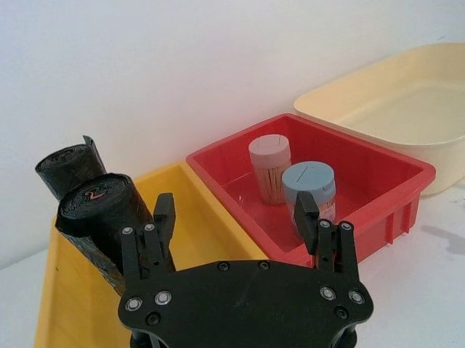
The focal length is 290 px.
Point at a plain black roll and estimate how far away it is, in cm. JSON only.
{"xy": [67, 165], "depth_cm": 23.8}
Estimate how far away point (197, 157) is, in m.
0.43
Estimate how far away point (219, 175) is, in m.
0.45
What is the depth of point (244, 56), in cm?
46.4
